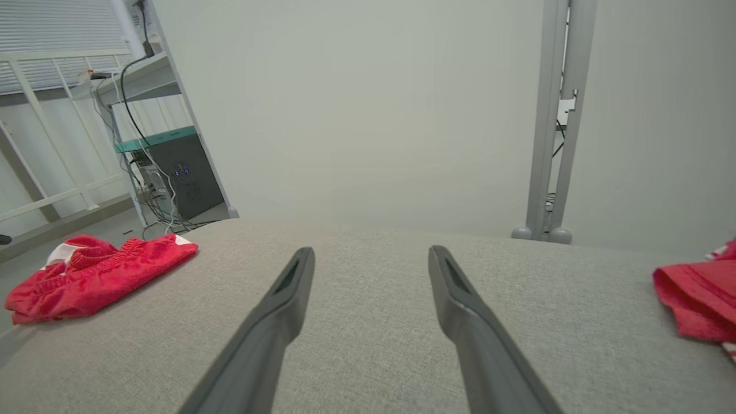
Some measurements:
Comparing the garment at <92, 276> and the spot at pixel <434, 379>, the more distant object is the garment at <92, 276>.
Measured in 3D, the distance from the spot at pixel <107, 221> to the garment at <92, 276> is 1950 mm.
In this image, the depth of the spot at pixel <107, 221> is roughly 1772 mm.
